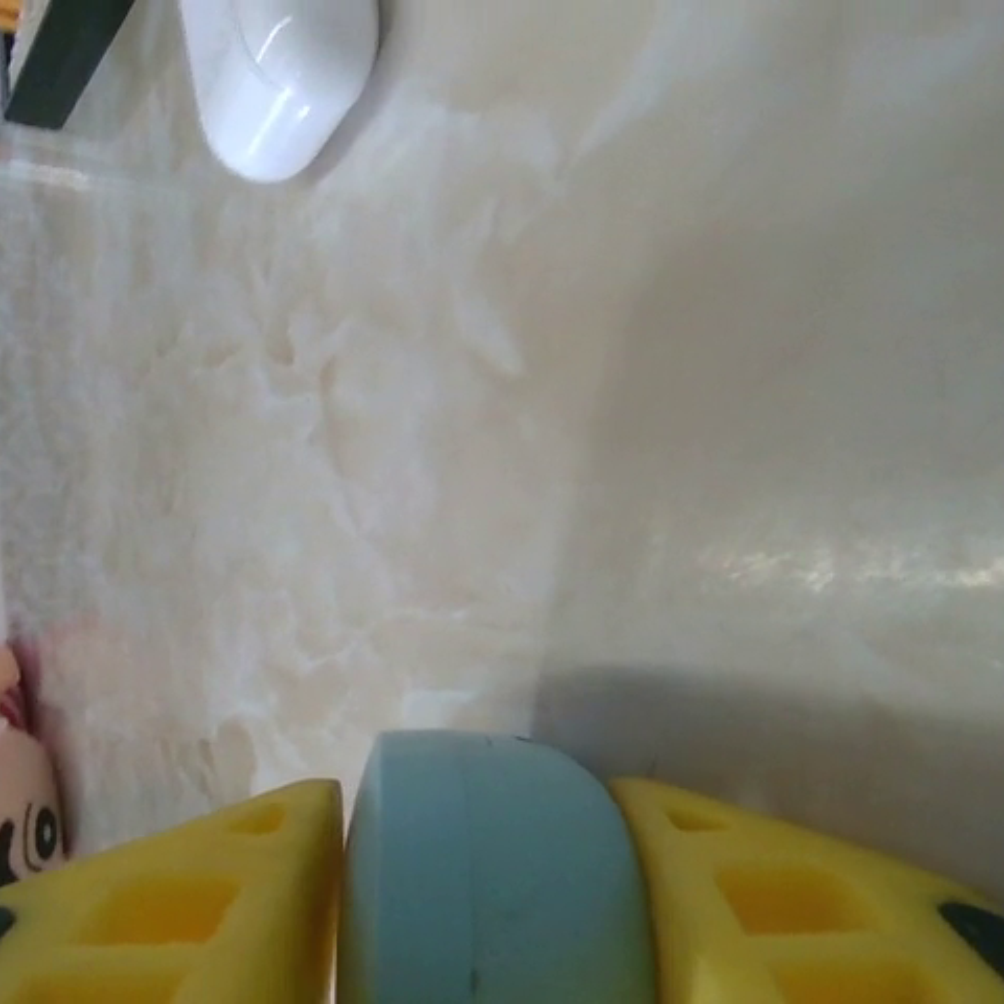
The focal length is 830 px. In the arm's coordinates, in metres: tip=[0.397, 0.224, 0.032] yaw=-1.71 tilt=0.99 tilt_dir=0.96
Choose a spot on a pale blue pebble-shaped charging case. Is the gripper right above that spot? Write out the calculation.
Pale blue pebble-shaped charging case: pixel (482, 837)
Where the gripper would land: (604, 779)
Gap right in the image ≈ 0.014 m (as if seen from straight overhead; perspective puts the point's pixel left of the landing spot)
Gap up in the image ≈ 0.007 m (as if seen from straight overhead; perspective puts the point's pixel below the landing spot)
Image right, in the arm's axes = (cos(yaw), sin(yaw)) = (cos(-1.71), sin(-1.71)) = (-0.139, -0.990)
Image up, in the arm's axes = (-sin(yaw), cos(yaw)) = (0.990, -0.139)
Move = gap right × image right + gap up × image up = 0.014 × (-0.139, -0.990) + 0.007 × (0.990, -0.139) = (0.005, -0.015) m
New position = tip + move = (0.397, 0.224) + (0.005, -0.015) = (0.402, 0.209) m
Distance to move = √(0.005² + (-0.015)²) = 0.016 m
Lined up (within 0.02 m)? 0.016 < 0.02, so yes
